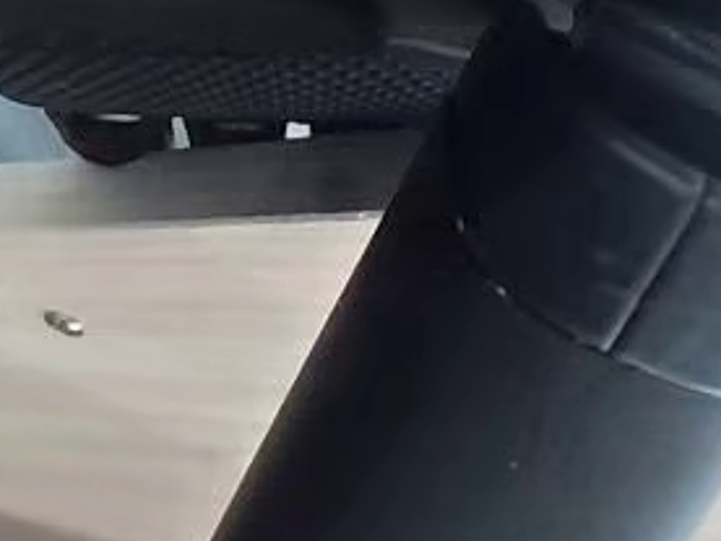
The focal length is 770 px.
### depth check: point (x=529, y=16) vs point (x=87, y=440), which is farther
point (x=87, y=440)

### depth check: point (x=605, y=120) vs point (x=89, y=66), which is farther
point (x=89, y=66)

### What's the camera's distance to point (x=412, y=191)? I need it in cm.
~7.2 centimetres

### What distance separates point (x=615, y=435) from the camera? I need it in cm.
~6.1 centimetres

